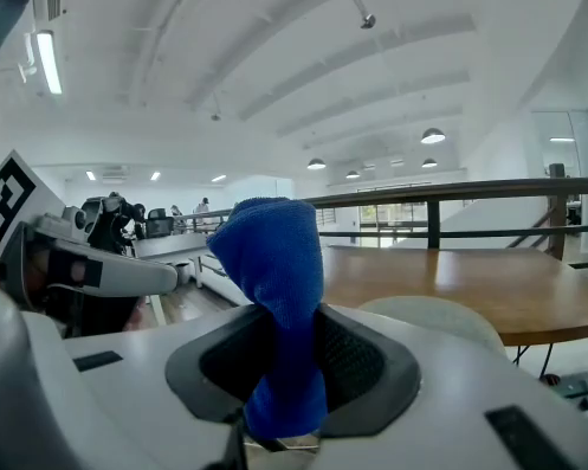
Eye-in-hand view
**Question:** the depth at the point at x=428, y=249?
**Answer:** approximately 27.8 in

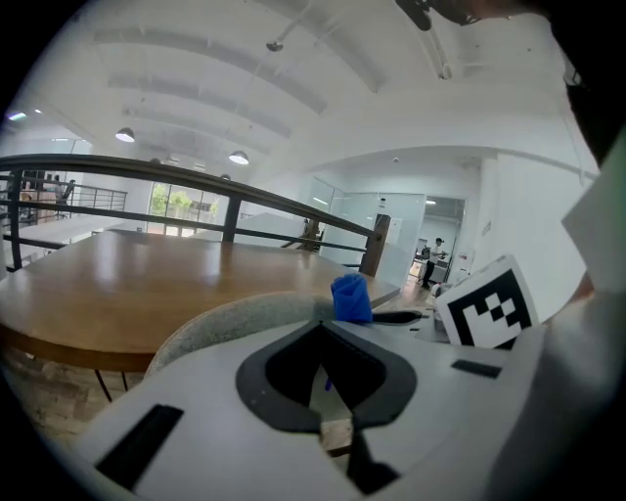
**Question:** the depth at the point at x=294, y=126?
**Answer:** approximately 133.3 in

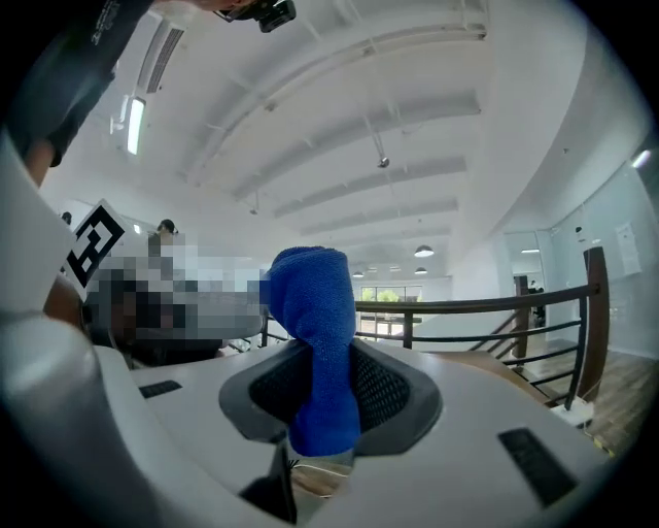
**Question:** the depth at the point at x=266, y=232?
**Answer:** approximately 197.6 in

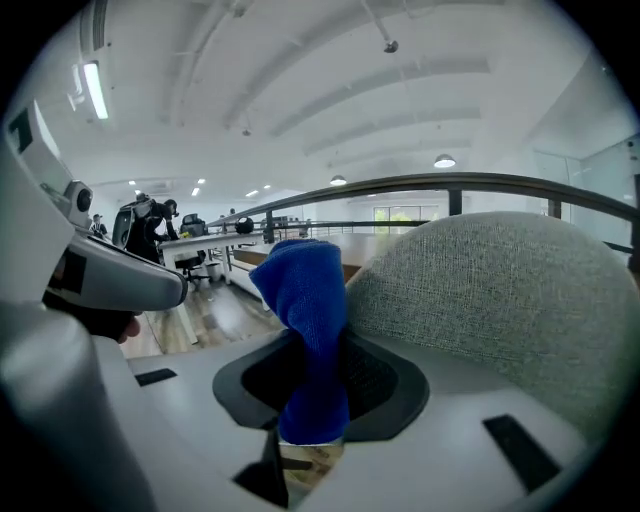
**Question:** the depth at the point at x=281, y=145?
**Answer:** approximately 163.1 in

